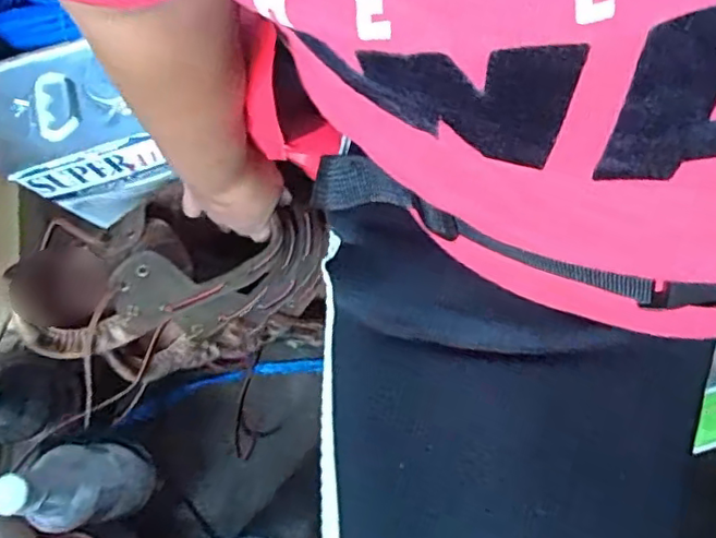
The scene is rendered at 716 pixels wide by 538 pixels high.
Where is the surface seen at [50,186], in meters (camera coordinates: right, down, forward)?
(-0.262, -0.075, 0.584)

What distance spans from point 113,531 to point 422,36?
65.9cm

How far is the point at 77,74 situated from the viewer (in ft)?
1.863

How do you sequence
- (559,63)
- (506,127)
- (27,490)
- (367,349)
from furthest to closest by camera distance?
(27,490) → (367,349) → (506,127) → (559,63)

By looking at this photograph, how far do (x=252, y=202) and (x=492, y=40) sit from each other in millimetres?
420

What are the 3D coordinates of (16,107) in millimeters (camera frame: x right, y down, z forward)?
(-285, -139, 566)

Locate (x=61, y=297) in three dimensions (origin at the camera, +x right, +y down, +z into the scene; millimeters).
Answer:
(-223, 18, 527)

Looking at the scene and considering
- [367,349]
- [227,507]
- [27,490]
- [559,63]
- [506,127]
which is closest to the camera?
[559,63]

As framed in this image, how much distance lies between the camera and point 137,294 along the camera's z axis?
538 mm

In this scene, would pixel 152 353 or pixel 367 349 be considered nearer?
pixel 367 349

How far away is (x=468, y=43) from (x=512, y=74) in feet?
0.039

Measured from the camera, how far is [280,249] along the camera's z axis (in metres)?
0.571

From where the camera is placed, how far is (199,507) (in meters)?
0.689

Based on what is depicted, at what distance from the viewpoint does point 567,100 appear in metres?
0.128

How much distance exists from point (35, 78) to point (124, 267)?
0.626ft

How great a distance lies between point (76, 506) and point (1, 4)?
46.3cm

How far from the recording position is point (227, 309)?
0.584m

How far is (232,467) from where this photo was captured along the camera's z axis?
2.309 feet

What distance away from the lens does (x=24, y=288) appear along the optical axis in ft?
1.639

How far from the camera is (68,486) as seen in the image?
1.900 ft

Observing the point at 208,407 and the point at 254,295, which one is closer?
the point at 254,295

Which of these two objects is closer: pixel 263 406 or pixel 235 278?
pixel 235 278

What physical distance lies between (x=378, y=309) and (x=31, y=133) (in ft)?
1.347
